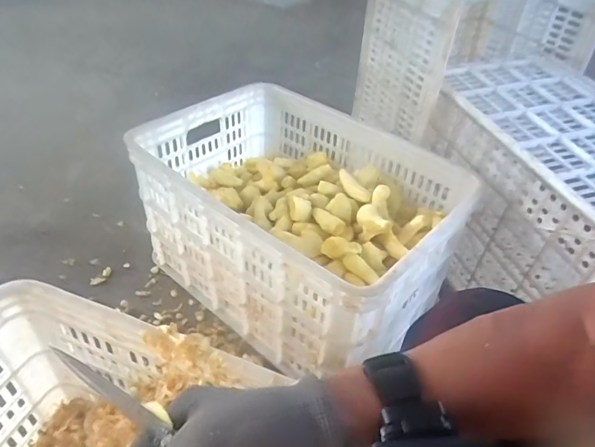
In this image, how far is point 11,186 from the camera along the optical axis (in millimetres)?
1080

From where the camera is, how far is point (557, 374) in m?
0.27

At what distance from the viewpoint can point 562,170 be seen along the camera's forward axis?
26.17 inches

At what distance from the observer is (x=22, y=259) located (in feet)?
2.99

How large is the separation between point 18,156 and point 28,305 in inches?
30.57

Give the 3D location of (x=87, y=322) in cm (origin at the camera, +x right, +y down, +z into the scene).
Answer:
(-23.1, 11.0, 50.3)

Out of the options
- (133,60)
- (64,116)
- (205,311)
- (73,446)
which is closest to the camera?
(73,446)

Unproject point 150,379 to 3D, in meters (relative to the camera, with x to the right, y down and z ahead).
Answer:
(-0.170, 0.181, 0.528)

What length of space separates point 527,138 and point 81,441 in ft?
2.55

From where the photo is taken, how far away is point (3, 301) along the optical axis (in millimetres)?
502

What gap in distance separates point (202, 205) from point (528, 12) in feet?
2.94

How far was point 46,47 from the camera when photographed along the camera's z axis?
1.79 meters

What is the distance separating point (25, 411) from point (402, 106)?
817 millimetres

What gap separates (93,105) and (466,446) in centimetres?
134.5

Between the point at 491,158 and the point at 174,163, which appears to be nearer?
the point at 491,158

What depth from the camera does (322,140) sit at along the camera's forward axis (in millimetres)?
932

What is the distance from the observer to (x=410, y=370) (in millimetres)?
270

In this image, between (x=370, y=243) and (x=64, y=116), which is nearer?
(x=370, y=243)

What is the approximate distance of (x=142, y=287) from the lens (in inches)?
34.97

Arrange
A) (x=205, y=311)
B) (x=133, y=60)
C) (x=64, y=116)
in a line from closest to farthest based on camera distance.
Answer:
(x=205, y=311)
(x=64, y=116)
(x=133, y=60)

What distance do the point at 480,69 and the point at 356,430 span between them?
0.90 metres

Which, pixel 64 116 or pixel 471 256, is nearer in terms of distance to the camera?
pixel 471 256

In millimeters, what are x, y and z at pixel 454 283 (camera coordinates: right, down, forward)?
(315, 121, 908)
